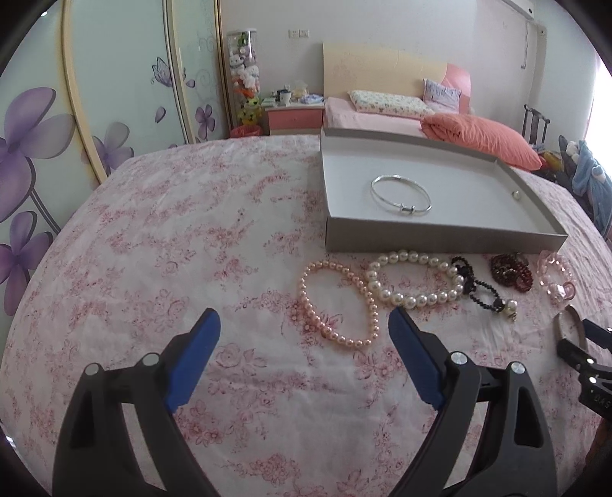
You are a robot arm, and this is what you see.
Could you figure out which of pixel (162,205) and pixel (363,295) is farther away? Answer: pixel (162,205)
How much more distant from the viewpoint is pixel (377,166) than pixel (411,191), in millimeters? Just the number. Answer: 37
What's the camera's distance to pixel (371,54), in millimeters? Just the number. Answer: 1446
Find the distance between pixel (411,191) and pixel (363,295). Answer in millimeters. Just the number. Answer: 158
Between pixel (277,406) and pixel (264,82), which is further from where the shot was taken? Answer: pixel (264,82)
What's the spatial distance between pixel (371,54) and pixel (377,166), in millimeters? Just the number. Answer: 2019
